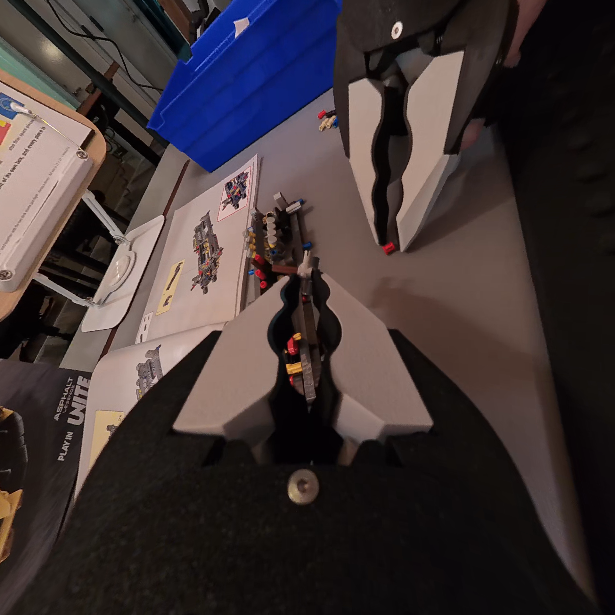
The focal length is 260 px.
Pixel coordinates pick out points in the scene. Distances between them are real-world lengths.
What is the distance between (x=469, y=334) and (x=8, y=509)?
0.437 metres

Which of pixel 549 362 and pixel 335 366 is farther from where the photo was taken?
pixel 549 362

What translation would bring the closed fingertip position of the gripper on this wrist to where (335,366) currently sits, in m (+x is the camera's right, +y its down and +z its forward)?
(0.009, 0.033, -0.072)

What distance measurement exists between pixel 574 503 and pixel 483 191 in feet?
0.571

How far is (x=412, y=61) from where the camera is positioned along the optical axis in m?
0.146

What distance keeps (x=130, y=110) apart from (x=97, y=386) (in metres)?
0.674

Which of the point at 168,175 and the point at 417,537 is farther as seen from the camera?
the point at 168,175

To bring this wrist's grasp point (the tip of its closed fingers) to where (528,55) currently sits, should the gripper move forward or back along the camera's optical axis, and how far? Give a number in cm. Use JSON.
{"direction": "forward", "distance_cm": 2.3}

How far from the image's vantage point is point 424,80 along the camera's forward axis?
0.130 metres

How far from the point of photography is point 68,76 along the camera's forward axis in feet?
10.159

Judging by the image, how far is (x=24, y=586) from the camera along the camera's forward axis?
0.806 feet

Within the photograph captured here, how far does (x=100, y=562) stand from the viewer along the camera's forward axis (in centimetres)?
4.1

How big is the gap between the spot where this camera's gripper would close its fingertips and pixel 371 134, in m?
0.102

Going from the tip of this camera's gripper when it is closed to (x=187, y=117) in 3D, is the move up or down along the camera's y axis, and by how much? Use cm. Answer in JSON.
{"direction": "up", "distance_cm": 25.2}

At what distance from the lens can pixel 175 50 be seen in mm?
4420

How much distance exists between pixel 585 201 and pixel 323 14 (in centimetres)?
32.3

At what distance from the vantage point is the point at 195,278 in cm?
32.6

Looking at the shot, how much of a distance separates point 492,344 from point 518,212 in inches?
3.28

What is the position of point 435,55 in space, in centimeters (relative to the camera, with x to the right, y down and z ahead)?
(6.3, -12.4, 12.7)

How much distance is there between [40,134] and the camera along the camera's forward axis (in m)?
0.350

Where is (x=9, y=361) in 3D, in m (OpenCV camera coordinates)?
(-0.326, 0.059, 0.282)

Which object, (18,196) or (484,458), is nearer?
(484,458)

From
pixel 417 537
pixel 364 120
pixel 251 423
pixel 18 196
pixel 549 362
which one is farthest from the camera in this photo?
pixel 18 196

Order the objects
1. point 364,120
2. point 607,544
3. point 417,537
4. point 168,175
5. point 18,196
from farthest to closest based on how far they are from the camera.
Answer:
point 168,175, point 18,196, point 364,120, point 607,544, point 417,537

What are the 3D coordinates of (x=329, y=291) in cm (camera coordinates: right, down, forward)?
(1.0, -0.7, 11.8)

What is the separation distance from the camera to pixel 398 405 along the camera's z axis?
0.069m

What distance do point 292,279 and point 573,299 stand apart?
128 millimetres
